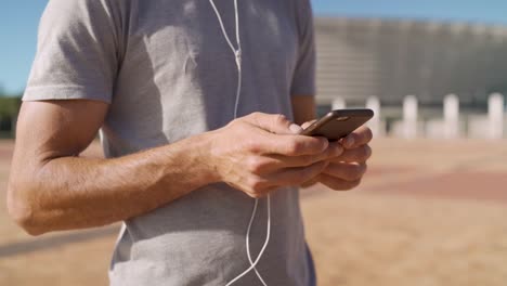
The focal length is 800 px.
the smartphone camera range	102.2cm
